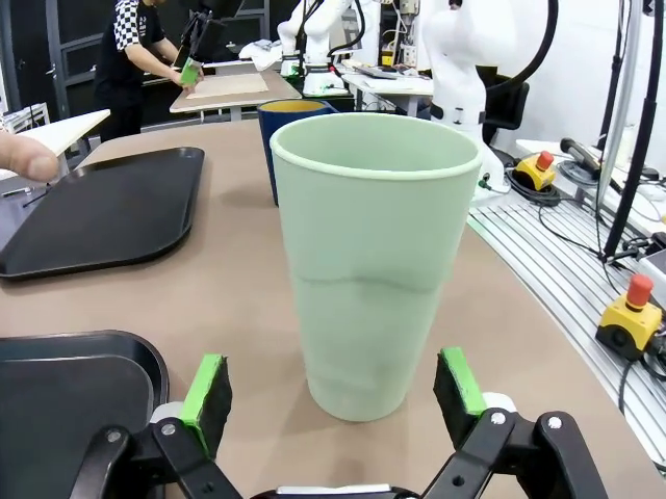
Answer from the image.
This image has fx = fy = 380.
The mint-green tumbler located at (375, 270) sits 0.138 meters from the camera.
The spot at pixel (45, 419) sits 0.187 meters from the camera.
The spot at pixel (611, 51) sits 1.659 meters from the camera.
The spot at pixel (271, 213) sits 0.432 meters from the camera.
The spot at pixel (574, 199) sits 0.812 meters from the camera.
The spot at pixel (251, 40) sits 4.069 meters from the camera.
